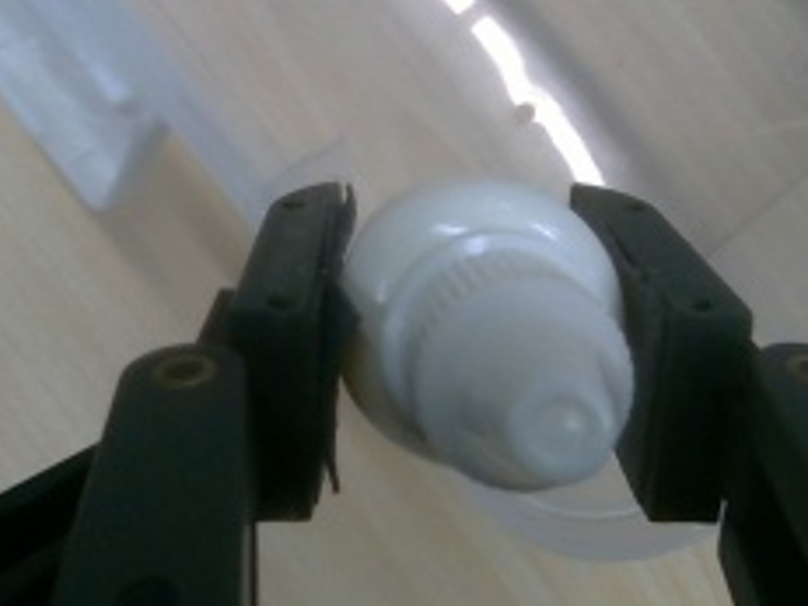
Q1. The small white bottle width, in metres?
A1. 0.029

Q2. Camera-to-small white bottle range, in metres?
A2. 0.073

